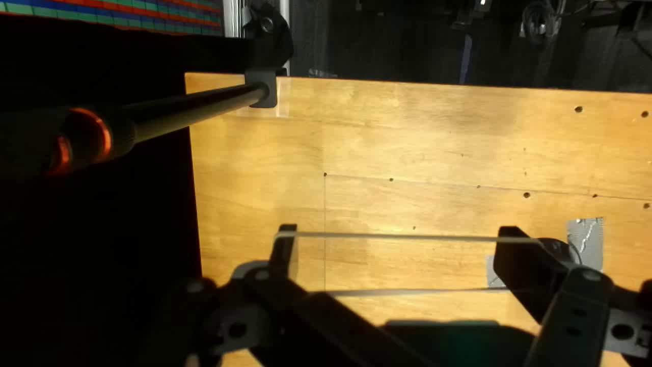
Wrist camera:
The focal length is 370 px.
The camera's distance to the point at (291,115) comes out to 56.9 centimetres.
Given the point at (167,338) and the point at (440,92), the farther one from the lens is the point at (440,92).
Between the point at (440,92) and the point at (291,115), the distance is 22.0 centimetres.
